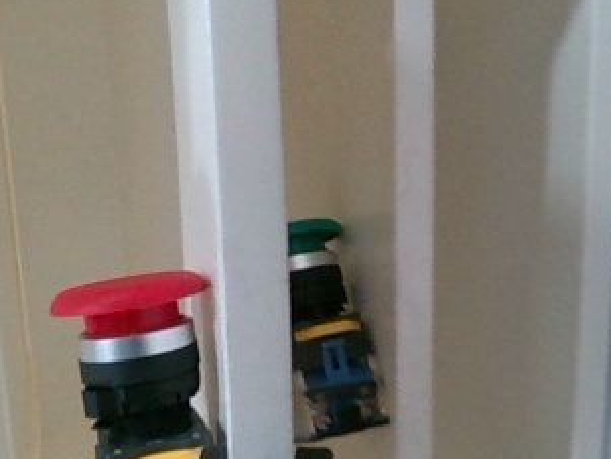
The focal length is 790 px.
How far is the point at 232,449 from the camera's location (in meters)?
0.145

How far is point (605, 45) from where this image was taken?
244 millimetres

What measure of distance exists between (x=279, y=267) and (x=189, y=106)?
4.1cm

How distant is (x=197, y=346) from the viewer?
0.176 meters

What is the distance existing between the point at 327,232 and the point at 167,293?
133 millimetres

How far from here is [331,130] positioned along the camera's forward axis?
286 mm

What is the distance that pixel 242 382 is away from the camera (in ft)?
0.470

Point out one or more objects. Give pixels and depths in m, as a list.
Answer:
- green-capped button (319, 338): 0.276 m

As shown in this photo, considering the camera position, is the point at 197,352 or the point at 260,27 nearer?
the point at 260,27

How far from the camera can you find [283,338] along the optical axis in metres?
0.143

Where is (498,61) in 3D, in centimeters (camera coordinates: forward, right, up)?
(29.5, 7.3, 6.3)

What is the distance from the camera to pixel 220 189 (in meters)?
0.137

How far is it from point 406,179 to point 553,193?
7.3cm

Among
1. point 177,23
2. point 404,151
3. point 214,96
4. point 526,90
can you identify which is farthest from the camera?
point 526,90

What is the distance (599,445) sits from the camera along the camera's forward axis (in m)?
0.271

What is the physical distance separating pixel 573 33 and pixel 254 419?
6.93 inches

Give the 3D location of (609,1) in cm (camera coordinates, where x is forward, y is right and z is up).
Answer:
(24.0, 9.4, 7.1)

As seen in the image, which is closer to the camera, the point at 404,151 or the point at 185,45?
the point at 185,45
